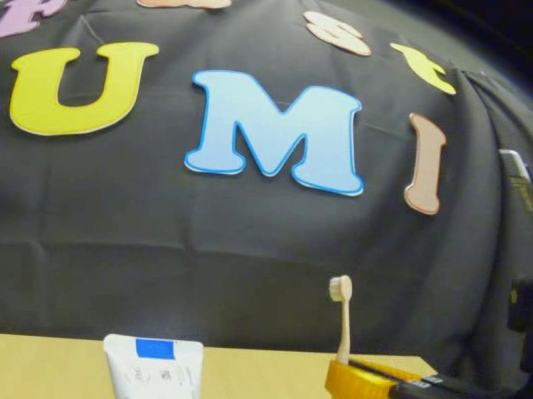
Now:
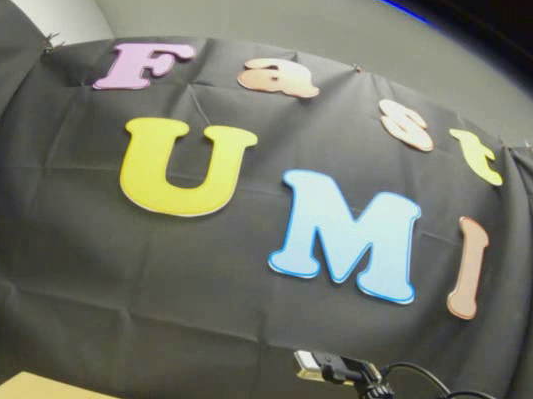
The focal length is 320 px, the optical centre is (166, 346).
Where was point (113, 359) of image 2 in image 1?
[35, 296]
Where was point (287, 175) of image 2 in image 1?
[197, 76]
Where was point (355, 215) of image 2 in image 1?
[282, 108]
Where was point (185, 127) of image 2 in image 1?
[76, 51]
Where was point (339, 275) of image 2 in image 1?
[270, 168]
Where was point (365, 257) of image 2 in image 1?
[299, 148]
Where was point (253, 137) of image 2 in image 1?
[154, 47]
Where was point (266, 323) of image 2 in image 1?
[191, 227]
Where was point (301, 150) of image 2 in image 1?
[213, 55]
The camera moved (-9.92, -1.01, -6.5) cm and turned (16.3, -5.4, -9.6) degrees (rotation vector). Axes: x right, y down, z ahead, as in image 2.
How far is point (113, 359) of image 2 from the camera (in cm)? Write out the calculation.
In image 1: (35, 296)
Lens distortion: too large to triangulate
Depth ≈ 83.8 cm
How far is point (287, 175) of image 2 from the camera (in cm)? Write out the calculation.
In image 1: (197, 76)
Lens distortion: too large to triangulate
Depth ≈ 72.4 cm
